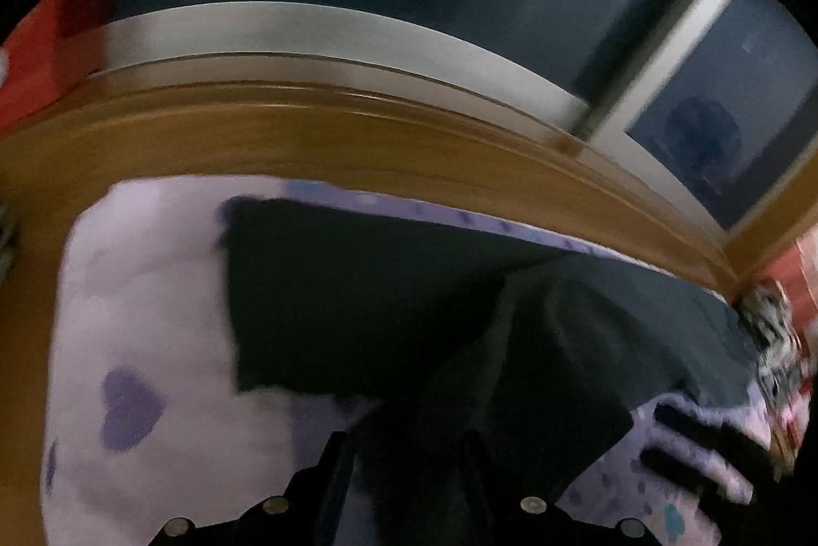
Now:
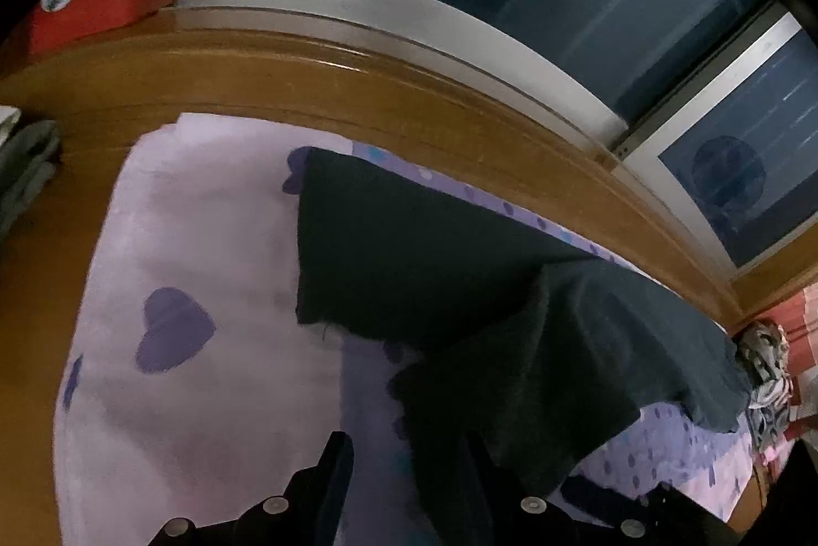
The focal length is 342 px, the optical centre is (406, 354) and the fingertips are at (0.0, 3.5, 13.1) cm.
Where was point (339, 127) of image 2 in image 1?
[271, 168]
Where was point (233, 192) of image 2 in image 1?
[168, 259]
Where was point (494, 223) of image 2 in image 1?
[449, 237]
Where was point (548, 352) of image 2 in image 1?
[523, 370]
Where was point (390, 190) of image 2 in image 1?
[327, 226]
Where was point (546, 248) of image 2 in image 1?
[512, 254]
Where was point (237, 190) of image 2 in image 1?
[171, 257]
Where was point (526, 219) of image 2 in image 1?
[487, 226]
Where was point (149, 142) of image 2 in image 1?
[88, 220]
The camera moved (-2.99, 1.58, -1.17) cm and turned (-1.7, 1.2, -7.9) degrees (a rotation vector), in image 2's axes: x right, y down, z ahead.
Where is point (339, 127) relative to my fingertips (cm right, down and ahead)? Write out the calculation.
In image 1: (271, 168)
Lens distortion: too large to triangulate
Depth ≈ 19.1 cm
Right of the camera ≈ -4.5 cm
Down from the camera ≈ -15.4 cm
Offset = (right, down, depth) - fingertips = (-4.5, -15.4, 19.1) - (0.0, 3.5, 13.1) = (-4.5, -18.9, 6.0) cm
Between the fingers? no
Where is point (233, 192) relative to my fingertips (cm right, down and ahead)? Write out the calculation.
In image 1: (168, 259)
Lens distortion: too large to triangulate
Depth ≈ 15.9 cm
Right of the camera ≈ -9.7 cm
Down from the camera ≈ -9.1 cm
Offset = (right, down, depth) - fingertips = (-9.7, -9.1, 15.9) - (0.0, 3.5, 13.1) = (-9.7, -12.6, 2.8) cm
Between the fingers? no
